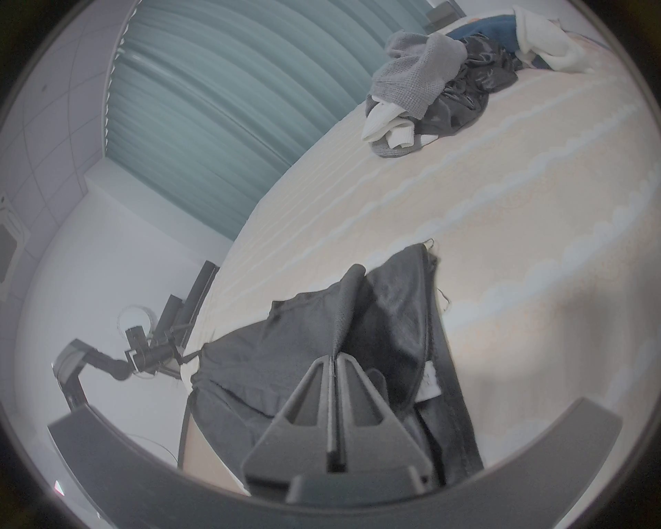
Looking through the camera, the spot at [332, 193] is about 13 inches away.
Looking through the camera, the spot at [200, 147] is about 55 inches away.
Looking through the camera, the spot at [408, 269] is about 5 inches away.
Looking through the camera, the spot at [437, 299] is about 4 inches away.
